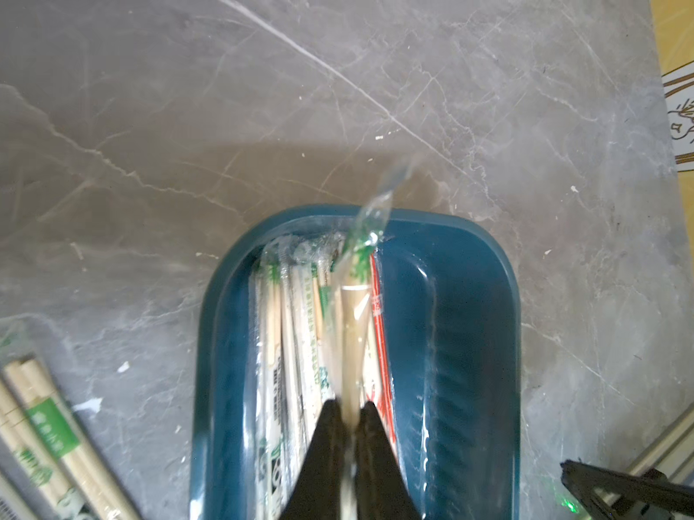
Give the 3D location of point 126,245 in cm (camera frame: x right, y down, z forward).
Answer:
(-11.8, -0.7, 15.3)

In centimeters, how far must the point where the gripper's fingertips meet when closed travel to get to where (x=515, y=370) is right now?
11.4

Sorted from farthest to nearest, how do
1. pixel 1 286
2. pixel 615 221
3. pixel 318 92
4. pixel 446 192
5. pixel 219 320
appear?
pixel 615 221 → pixel 446 192 → pixel 318 92 → pixel 1 286 → pixel 219 320

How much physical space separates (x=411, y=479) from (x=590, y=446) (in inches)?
7.96

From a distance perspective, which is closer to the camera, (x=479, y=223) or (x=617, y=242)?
(x=479, y=223)

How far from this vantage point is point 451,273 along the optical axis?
19.3 cm

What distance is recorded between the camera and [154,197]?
0.16 meters

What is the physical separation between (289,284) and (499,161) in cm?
20.0

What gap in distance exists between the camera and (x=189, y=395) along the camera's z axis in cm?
16.4

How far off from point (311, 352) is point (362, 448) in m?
0.09

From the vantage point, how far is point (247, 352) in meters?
0.16

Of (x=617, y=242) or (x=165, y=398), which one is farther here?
(x=617, y=242)

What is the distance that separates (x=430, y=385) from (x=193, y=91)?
0.770 ft

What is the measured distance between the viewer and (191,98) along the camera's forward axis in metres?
0.16

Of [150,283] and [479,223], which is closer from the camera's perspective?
[150,283]

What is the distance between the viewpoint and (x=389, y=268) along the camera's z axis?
201 mm

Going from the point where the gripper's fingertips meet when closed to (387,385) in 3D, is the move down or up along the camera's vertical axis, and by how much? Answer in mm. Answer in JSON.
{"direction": "down", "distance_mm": 29}

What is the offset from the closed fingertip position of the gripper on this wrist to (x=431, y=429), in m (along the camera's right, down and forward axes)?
(0.062, 0.066, 0.116)

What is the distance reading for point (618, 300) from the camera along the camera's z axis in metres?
0.30

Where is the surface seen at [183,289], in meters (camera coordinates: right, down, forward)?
(-0.092, 0.015, 0.163)

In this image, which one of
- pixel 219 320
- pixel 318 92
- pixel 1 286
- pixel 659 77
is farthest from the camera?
pixel 659 77

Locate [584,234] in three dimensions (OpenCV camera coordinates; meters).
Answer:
(0.228, -0.023, 0.281)

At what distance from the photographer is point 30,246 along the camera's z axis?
0.456ft

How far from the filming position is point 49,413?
0.454 ft

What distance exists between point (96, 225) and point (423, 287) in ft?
0.65

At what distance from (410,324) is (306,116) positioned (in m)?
0.15

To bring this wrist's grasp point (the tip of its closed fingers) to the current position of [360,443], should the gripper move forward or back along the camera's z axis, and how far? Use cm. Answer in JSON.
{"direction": "back", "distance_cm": 2.1}
